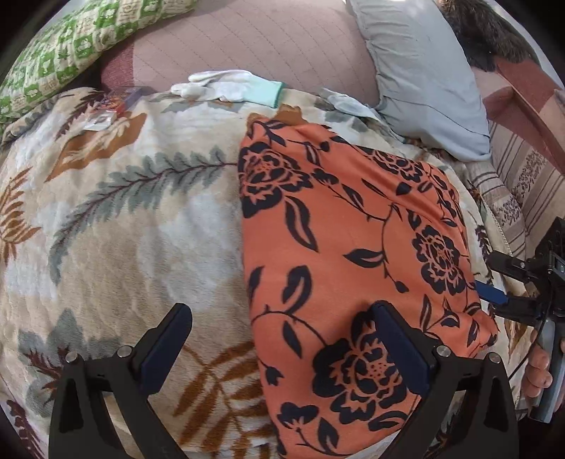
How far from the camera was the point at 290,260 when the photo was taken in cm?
12.5

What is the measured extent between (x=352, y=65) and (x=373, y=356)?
1.411ft

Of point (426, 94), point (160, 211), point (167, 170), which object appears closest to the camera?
point (160, 211)

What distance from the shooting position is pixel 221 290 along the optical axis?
15.7 cm

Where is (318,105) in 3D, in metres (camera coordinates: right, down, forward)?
(0.062, -0.231, 0.309)

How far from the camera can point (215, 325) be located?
0.144 m

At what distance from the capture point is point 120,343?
0.115 meters

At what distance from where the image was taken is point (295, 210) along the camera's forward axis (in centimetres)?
13.8

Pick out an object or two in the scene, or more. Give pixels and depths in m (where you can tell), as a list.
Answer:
- green patterned pillow (71,45)
- striped cover (519,183)
- green cuff (263,92): 0.275 m
- grey pillow (423,71)
- leaf-patterned blanket (124,229): 0.153 m
- pink cushion (247,39)

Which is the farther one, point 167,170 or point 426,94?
point 426,94

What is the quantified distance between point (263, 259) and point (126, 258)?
118mm

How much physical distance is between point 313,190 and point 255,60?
0.293 m

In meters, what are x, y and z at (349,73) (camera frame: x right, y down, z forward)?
(0.122, -0.307, 0.288)

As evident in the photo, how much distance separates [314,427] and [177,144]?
0.290 meters

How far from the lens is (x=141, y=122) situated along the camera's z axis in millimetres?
210

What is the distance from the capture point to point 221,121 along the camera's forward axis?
0.811ft

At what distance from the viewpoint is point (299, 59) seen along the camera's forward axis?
269 mm
